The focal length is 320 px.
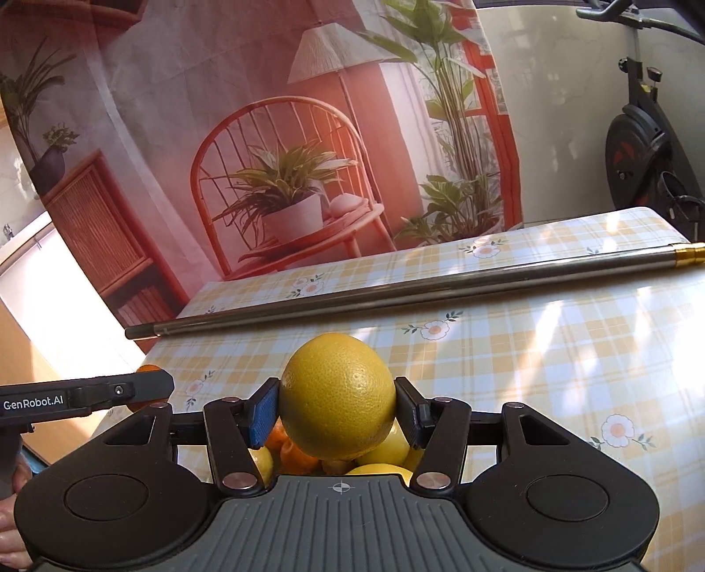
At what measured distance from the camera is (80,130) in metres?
0.470

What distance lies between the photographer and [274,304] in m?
0.459

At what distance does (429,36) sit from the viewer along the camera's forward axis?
1.972ft

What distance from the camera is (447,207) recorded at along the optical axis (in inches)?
33.80

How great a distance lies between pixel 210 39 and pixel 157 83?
14.6 cm

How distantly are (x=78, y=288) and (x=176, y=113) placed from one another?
0.840 meters

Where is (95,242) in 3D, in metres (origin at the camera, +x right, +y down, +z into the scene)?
(-0.555, -0.150, 0.597)

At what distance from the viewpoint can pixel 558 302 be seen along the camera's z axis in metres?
0.297

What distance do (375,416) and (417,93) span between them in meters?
0.825

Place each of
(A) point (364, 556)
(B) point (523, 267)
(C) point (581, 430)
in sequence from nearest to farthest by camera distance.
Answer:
(A) point (364, 556), (C) point (581, 430), (B) point (523, 267)

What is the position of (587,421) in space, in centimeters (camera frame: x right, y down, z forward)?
(19.8, 9.0, 19.3)

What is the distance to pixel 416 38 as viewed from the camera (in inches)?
23.56

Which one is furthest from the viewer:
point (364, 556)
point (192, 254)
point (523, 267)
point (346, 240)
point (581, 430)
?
point (346, 240)

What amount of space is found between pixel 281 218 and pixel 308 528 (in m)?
0.739

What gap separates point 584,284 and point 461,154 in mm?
632

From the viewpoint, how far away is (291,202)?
2.362ft

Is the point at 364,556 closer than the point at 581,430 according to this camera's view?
Yes

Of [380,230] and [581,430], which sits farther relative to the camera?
[380,230]

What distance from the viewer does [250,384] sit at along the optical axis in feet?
1.261

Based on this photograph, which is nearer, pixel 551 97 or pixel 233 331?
pixel 233 331

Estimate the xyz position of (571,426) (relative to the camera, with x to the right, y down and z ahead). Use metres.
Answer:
(0.184, 0.094, 0.198)

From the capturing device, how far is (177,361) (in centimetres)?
48.9

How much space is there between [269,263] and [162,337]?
12.38 inches
